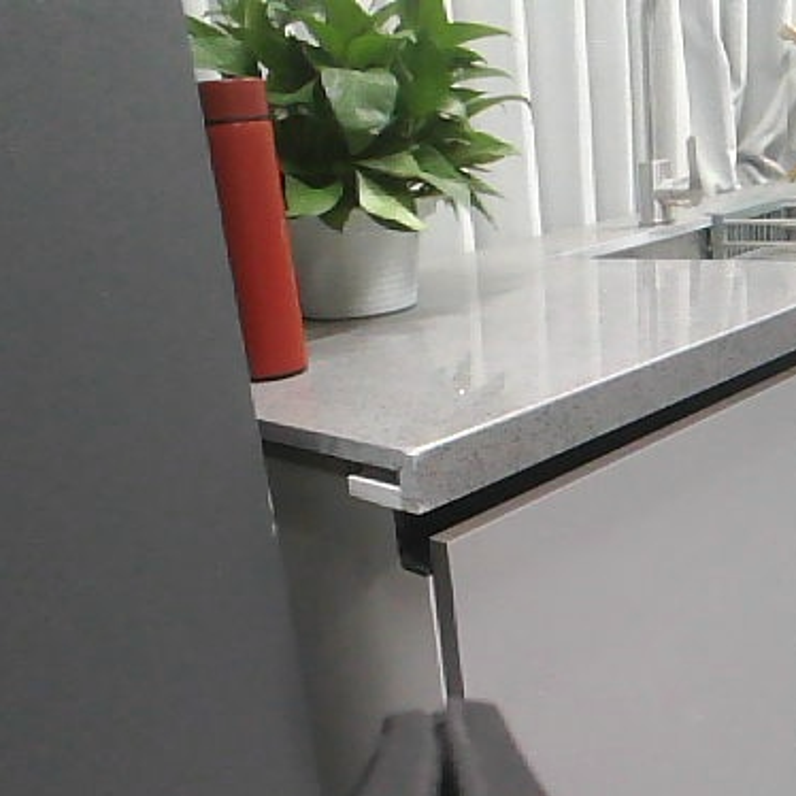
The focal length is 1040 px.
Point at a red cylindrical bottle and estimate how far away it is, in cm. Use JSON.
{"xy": [239, 126], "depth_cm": 79.8}
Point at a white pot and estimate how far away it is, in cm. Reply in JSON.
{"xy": [358, 271], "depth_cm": 110.5}
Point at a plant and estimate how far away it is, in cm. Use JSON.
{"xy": [377, 96], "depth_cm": 97.1}
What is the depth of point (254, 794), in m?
0.623
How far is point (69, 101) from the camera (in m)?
0.471
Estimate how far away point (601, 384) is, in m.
0.766
